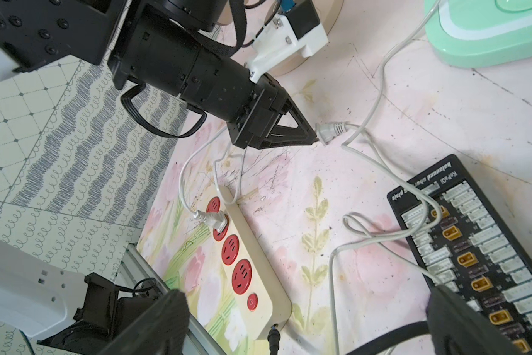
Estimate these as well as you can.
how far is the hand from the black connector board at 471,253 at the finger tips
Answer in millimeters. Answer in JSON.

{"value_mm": 148}

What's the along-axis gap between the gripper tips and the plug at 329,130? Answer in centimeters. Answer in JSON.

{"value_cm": 26.0}

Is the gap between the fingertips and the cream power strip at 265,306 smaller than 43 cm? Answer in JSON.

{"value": true}

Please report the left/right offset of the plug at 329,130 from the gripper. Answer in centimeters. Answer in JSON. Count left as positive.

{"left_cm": -3.1}

